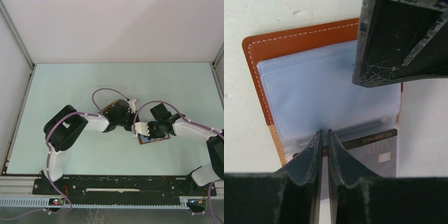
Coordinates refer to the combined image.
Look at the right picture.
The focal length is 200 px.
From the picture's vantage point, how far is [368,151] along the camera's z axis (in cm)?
16.4

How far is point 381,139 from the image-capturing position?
0.534 ft

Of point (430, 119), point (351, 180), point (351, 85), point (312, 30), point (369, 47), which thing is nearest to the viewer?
point (351, 180)

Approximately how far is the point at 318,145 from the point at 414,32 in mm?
71

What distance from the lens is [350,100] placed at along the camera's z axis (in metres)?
0.15

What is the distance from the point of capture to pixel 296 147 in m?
0.15

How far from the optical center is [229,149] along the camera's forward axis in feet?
0.47

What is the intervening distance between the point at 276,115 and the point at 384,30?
3.44 inches

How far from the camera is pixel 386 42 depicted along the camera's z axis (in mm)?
86

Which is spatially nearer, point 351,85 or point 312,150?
point 312,150

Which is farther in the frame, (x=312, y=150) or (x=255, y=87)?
(x=255, y=87)

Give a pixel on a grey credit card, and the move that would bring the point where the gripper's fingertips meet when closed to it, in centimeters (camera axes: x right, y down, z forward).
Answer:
(375, 153), offset (4.1, 1.7, 1.8)

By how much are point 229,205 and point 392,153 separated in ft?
0.52

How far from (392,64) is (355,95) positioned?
0.05m

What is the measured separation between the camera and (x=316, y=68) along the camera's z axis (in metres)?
0.13

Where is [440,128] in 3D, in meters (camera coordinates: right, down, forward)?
(0.101, 0.016, 0.200)

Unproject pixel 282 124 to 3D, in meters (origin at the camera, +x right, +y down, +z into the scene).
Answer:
(-0.038, 0.009, 0.138)

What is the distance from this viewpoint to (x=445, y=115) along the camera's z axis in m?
0.19
